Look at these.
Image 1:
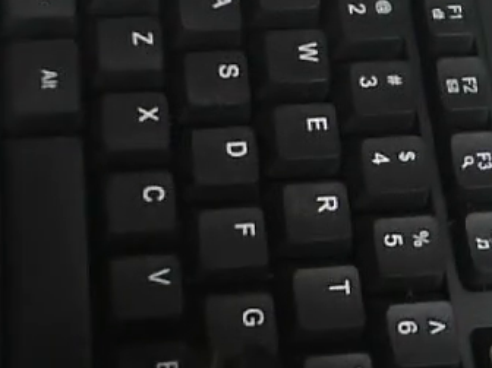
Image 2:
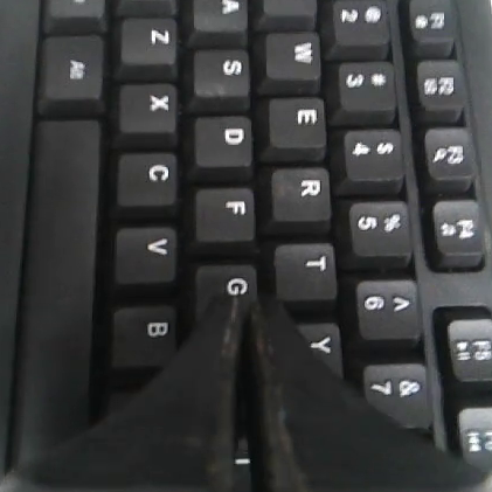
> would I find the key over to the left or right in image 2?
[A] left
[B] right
A
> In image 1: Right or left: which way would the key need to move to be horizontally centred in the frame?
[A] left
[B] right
B
